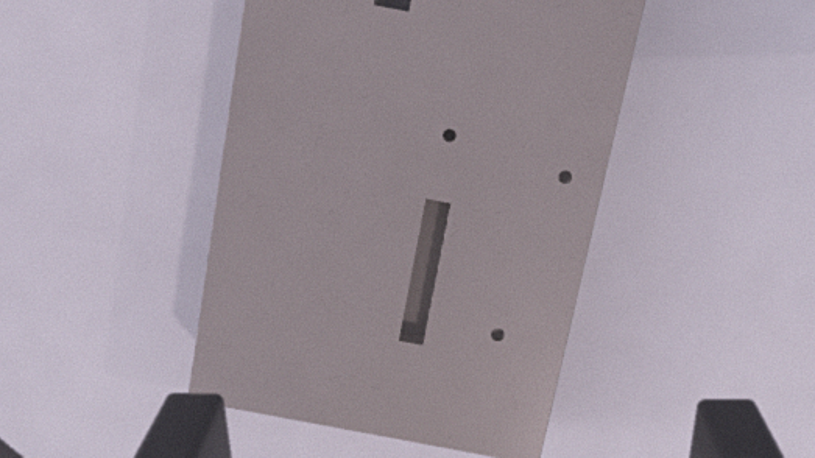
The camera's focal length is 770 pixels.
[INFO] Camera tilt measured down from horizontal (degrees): 76
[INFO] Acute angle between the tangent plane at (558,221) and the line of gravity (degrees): 90
